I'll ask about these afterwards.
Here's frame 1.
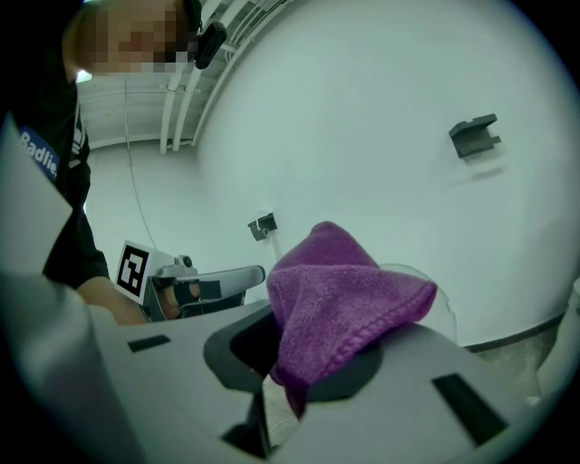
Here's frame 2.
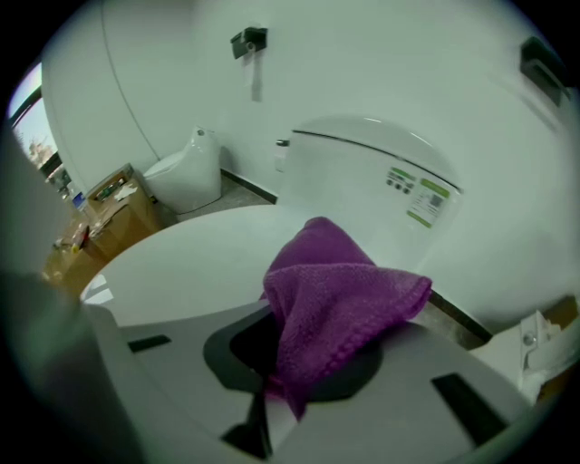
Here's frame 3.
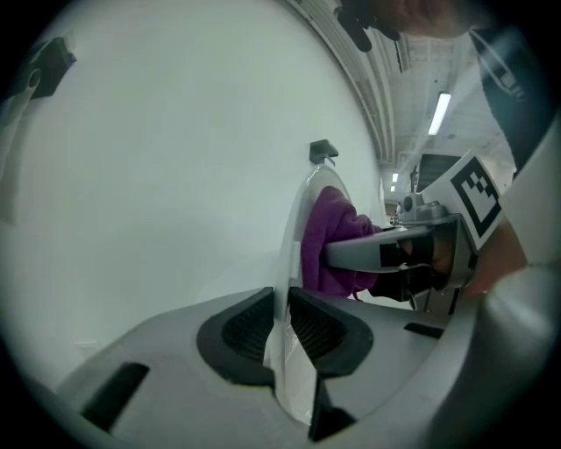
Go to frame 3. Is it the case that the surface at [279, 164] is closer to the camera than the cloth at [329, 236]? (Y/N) N
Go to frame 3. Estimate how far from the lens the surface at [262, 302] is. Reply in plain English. From where the picture was taken, the surface at [262, 302] is about 0.087 meters away.
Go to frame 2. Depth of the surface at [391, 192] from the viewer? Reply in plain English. The depth of the surface at [391, 192] is 0.213 meters.
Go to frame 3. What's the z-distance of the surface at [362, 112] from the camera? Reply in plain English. The camera sees the surface at [362, 112] at a depth of 1.619 meters.
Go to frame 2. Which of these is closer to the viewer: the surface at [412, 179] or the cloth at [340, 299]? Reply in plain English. Comparing the surface at [412, 179] with the cloth at [340, 299], the nearer to the camera is the cloth at [340, 299].
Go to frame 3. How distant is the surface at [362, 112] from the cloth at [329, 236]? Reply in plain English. The distance from the cloth at [329, 236] to the surface at [362, 112] is 2.719 meters.
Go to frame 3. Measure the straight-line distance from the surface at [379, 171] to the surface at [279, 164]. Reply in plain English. distance from the surface at [379, 171] to the surface at [279, 164] is roughly 4.731 meters
